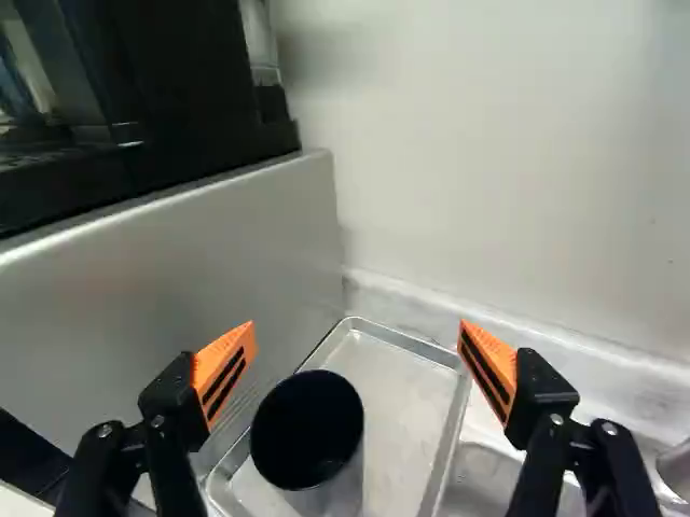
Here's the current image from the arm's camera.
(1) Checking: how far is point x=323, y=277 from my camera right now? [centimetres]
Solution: 39.8 centimetres.
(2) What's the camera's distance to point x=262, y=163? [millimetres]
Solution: 271 millimetres.
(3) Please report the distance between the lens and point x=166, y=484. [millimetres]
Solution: 83 millimetres.
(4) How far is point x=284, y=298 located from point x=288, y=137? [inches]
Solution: 7.8 inches.
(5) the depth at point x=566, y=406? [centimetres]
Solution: 10.2 centimetres.
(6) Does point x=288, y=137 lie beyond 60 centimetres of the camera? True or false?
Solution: False.
